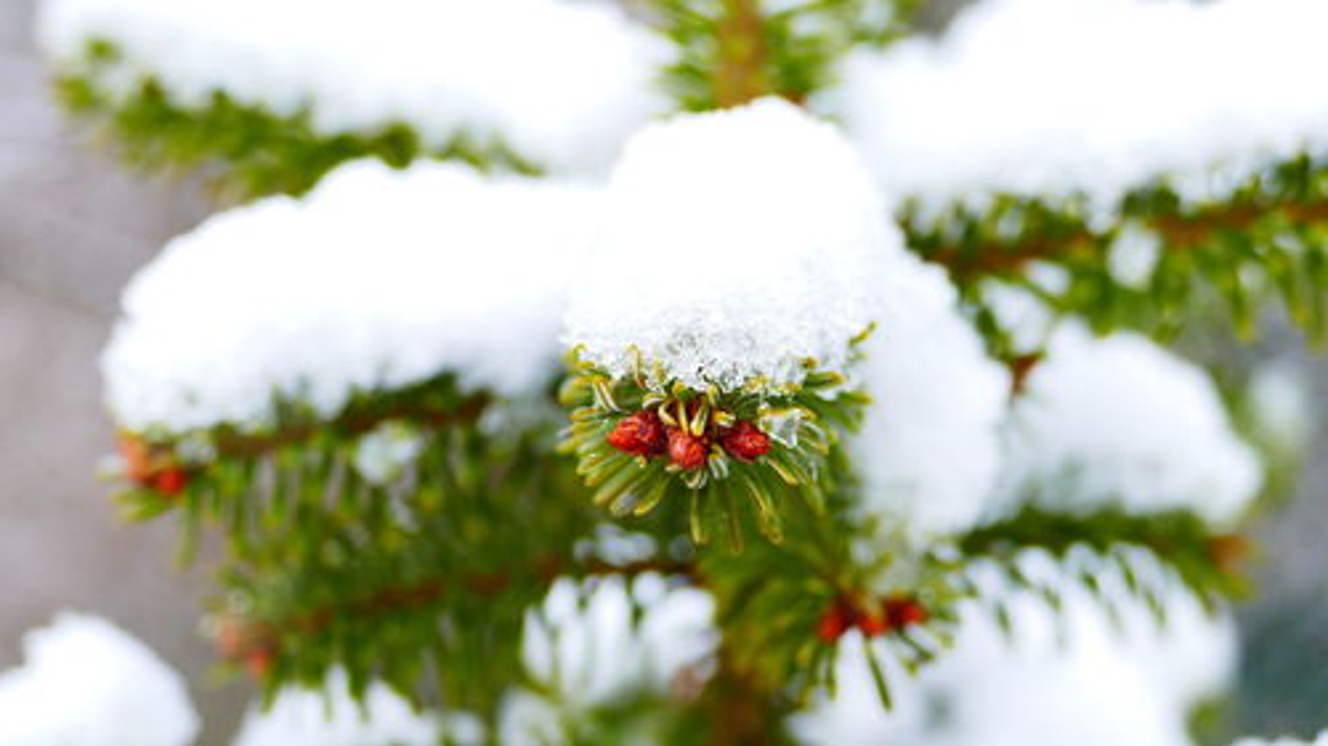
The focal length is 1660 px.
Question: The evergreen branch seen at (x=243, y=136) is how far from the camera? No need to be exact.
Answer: Approx. 34cm

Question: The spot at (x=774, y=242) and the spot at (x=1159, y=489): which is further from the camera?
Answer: The spot at (x=1159, y=489)

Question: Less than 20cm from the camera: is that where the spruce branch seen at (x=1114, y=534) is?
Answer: Nope

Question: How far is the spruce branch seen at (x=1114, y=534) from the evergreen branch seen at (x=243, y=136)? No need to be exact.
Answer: Approx. 19cm

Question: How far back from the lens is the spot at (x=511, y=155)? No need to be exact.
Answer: Approx. 35cm

